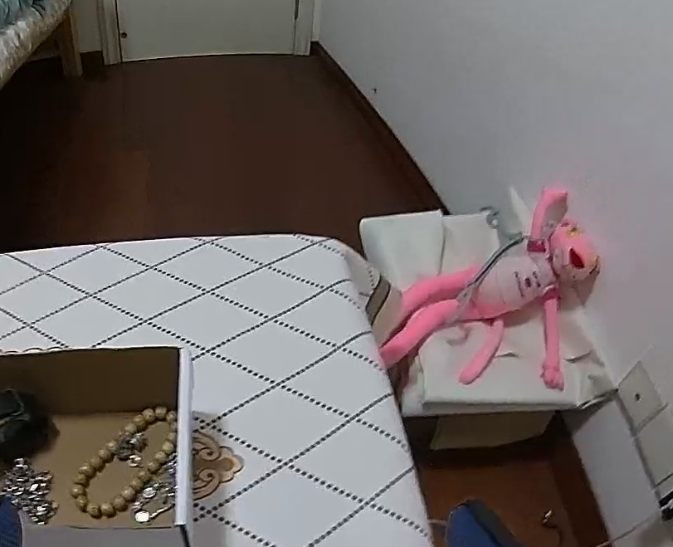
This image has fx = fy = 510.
[request] Camera-to-pixel (343,144) range?
[reply] Approx. 1.61 m.
[request] From where this photo was taken, how far away is pixel (22,367)?
[reply] Approx. 0.28 m.
[request] Which is the more faraway one, pixel (382,154) or pixel (129,46)?
[reply] Pixel (129,46).
